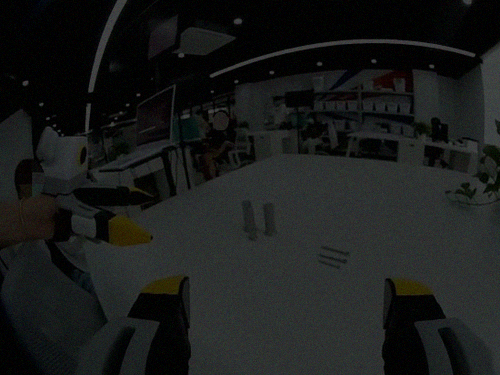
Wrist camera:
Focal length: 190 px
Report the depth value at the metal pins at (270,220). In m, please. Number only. 0.363
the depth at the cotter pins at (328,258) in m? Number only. 0.280
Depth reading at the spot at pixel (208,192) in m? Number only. 0.658
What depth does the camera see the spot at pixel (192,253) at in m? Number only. 0.342
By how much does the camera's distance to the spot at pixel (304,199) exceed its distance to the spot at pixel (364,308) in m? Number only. 0.341
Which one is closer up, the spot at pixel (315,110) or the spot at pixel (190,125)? spot at pixel (190,125)
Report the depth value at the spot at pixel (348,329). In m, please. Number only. 0.154
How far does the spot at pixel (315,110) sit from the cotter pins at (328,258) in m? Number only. 5.754
